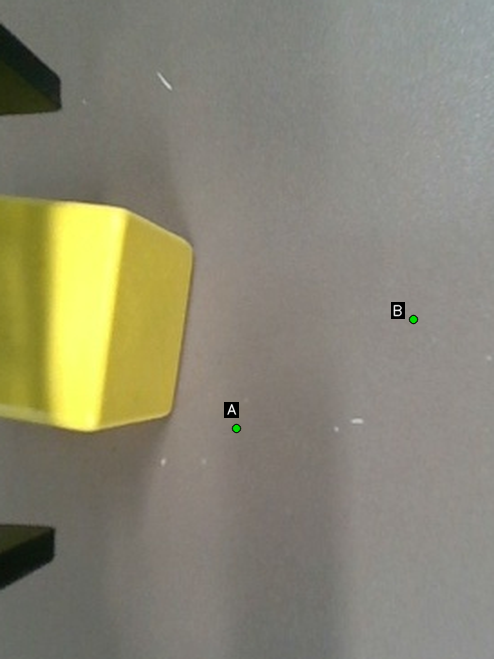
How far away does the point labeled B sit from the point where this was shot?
~19 centimetres
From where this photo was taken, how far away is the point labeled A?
~20 centimetres
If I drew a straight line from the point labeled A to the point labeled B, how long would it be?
~6 centimetres
